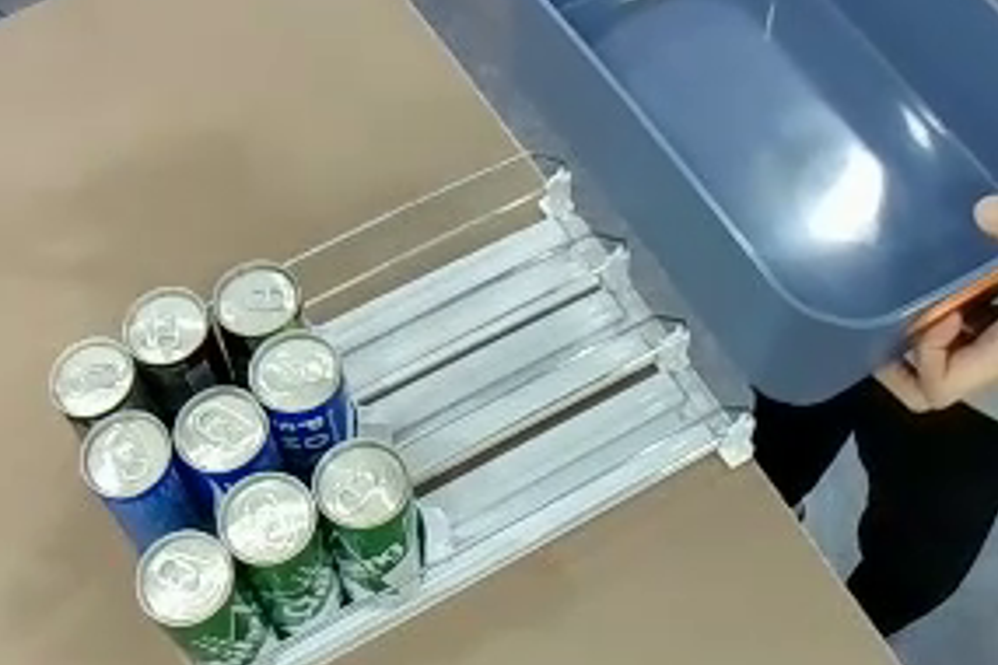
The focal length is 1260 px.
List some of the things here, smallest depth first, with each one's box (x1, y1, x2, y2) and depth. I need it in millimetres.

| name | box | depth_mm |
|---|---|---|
| green soda can | [221, 472, 340, 637] | 637 |
| blue soda can | [81, 410, 203, 553] | 648 |
| green soda can | [312, 441, 420, 602] | 649 |
| blue soda can | [172, 388, 280, 514] | 655 |
| blue soda can | [249, 329, 357, 480] | 675 |
| black soda can | [123, 287, 228, 424] | 700 |
| black soda can | [210, 262, 301, 382] | 714 |

